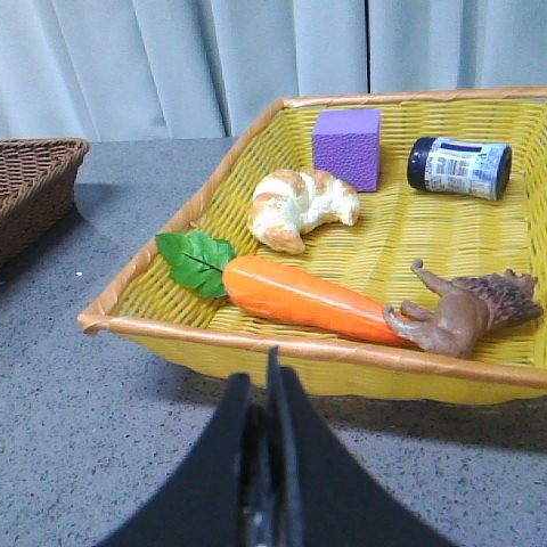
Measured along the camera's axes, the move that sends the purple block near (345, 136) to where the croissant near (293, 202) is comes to 50 mm left, 64 mm down and 40 mm back.
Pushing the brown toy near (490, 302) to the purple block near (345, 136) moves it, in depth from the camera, farther
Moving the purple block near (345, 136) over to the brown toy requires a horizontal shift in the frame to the right.
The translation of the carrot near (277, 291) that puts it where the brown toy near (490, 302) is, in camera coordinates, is 125 mm right, 4 mm down and 39 mm back.
